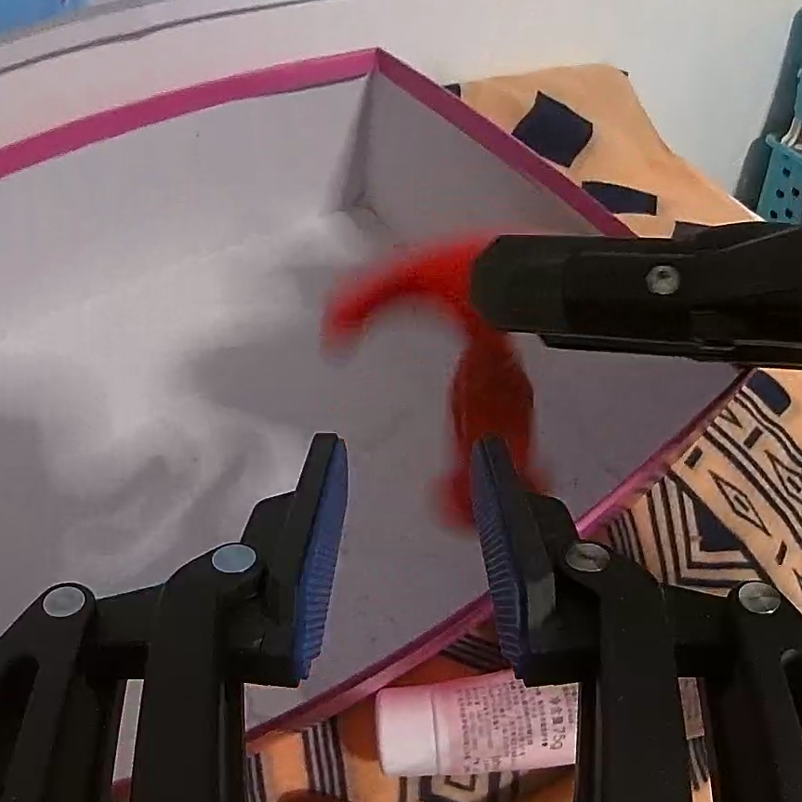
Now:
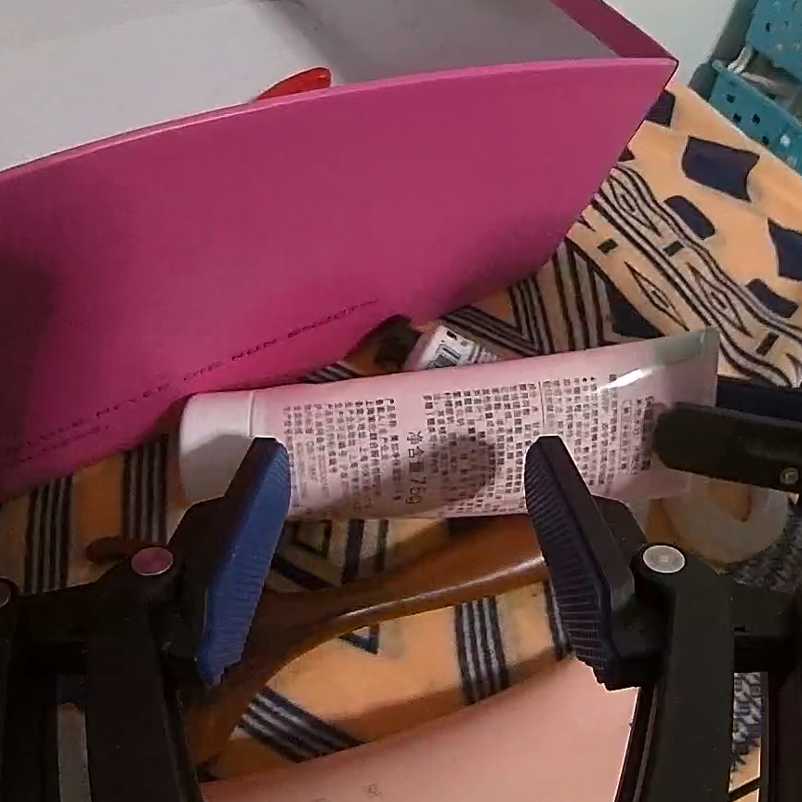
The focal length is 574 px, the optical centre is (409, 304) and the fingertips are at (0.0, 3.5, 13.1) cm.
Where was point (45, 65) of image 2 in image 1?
[132, 311]
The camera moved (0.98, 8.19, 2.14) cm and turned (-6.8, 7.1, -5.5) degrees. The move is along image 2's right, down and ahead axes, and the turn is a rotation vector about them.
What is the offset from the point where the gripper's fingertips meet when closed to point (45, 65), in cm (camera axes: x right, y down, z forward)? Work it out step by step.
In image 1: (132, 311)
Lens distortion: too large to triangulate
Depth ≈ 22.7 cm
Right of the camera ≈ -18.3 cm
Down from the camera ≈ -12.0 cm
From the fingertips = (right, down, depth) - fingertips = (-18.3, -12.0, 22.7) - (0.0, 3.5, 13.1) = (-18.3, -15.5, 9.6) cm
Would the fingertips close on that exact spot? no
